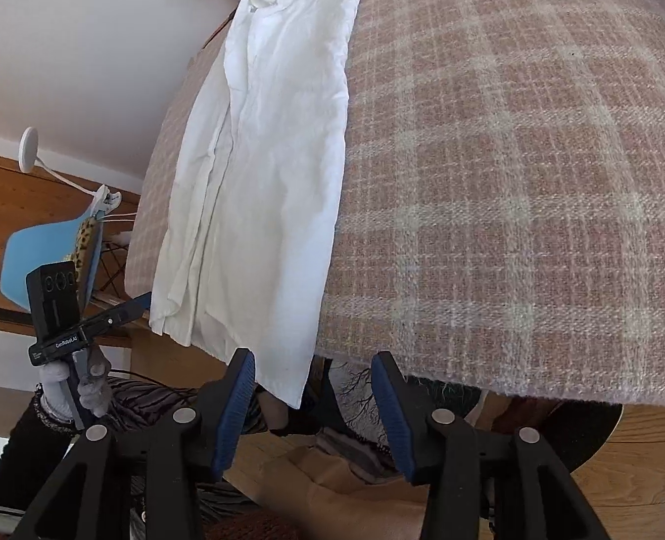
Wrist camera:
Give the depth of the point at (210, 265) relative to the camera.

approx. 9.0 inches

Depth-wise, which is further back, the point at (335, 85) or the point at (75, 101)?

the point at (75, 101)

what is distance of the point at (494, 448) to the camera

approx. 2.5 inches

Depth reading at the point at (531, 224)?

approx. 3.7 inches

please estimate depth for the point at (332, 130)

approx. 6.3 inches

